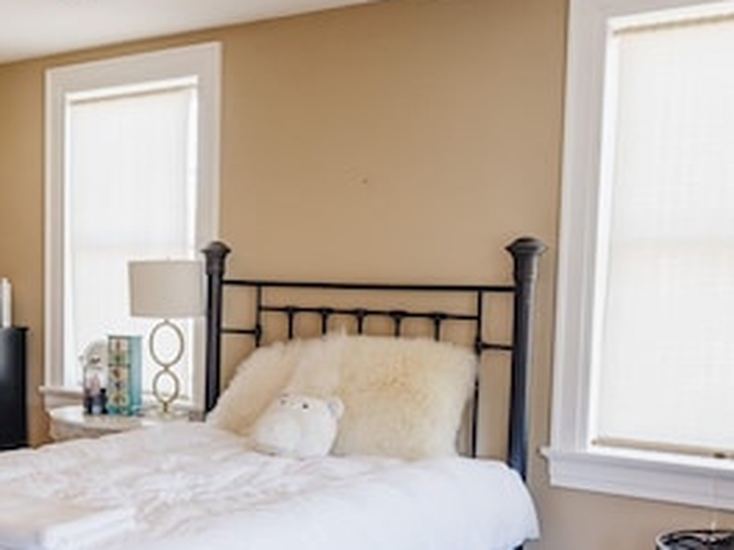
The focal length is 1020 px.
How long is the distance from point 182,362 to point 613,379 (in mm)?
1992

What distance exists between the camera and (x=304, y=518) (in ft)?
8.34

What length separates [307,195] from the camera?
4.22 meters

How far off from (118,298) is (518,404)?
2154mm

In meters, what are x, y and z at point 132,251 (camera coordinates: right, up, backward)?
(-1.12, 0.11, -4.82)

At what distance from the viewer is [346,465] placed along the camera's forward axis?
3248mm

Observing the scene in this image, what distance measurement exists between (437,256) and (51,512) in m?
1.99

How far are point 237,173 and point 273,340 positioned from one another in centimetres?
73

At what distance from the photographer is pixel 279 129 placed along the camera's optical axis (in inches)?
169

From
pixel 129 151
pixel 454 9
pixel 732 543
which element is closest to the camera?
pixel 732 543

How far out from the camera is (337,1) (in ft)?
13.4

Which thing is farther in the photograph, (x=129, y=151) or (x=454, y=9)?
(x=129, y=151)

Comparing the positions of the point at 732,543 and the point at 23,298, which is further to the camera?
the point at 23,298

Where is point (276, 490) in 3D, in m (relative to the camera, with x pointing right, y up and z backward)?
(-0.26, -0.61, -2.86)

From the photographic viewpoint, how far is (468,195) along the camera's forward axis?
3.84 m

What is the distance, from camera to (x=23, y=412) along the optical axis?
16.8ft

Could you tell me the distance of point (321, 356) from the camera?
383 cm

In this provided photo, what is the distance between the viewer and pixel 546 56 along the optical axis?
3.70 metres

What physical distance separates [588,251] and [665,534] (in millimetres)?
977

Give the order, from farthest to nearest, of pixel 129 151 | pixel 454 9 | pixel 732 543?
pixel 129 151, pixel 454 9, pixel 732 543

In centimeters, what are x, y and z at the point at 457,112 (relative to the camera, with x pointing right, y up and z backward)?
(32, 59, -387)

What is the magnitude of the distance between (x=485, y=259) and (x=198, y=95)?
1.56m
